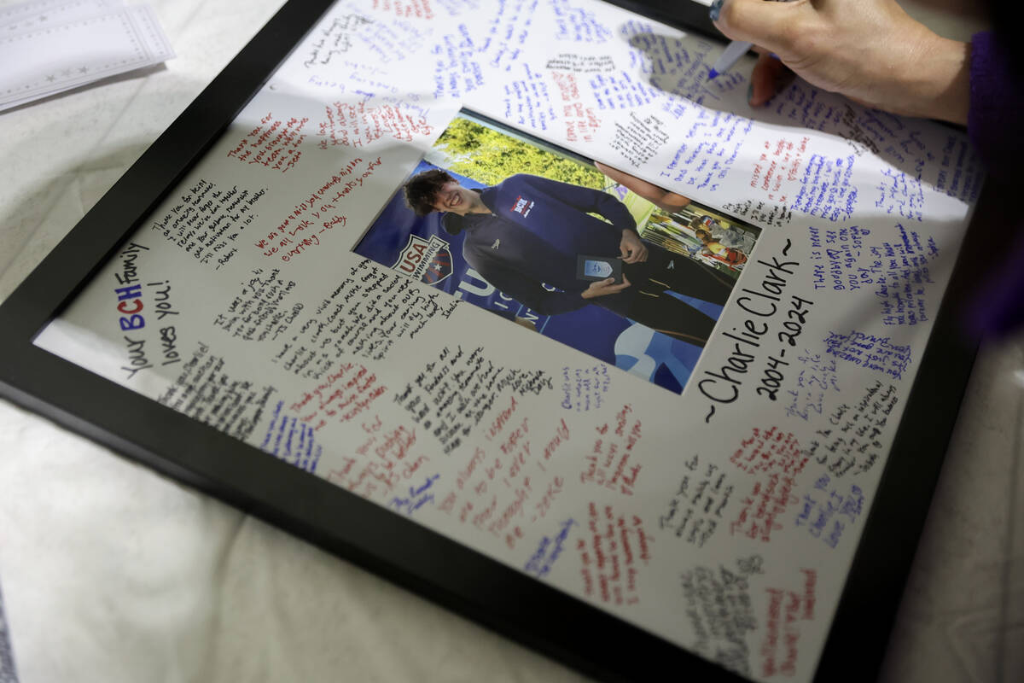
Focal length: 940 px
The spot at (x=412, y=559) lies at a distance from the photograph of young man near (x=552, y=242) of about 9.0 in.
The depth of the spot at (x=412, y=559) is 20.8 in.
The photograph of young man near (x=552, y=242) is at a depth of 24.7 in.
